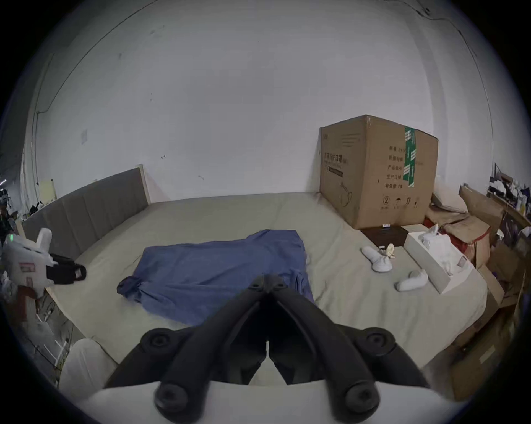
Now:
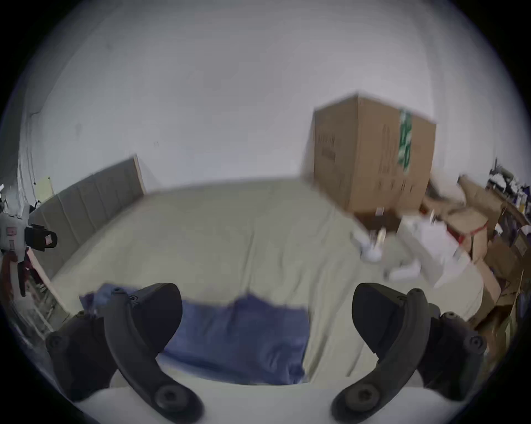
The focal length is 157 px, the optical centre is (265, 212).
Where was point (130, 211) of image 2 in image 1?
[133, 221]
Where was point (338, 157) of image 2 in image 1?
[346, 174]
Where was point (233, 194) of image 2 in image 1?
[239, 209]
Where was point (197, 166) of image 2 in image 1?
[203, 180]
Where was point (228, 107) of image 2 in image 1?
[237, 122]
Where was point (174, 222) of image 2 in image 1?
[179, 235]
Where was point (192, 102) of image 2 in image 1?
[200, 116]
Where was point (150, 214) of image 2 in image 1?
[154, 226]
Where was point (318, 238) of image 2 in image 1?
[328, 254]
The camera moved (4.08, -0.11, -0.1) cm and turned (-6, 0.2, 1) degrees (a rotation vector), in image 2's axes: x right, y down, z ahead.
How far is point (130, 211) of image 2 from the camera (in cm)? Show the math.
In image 1: (133, 221)
Lens distortion: too large to triangulate
Estimated depth ≈ 99.8 cm
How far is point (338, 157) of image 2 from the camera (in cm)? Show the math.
In image 1: (346, 174)
Lens distortion: too large to triangulate
Estimated depth ≈ 65.2 cm
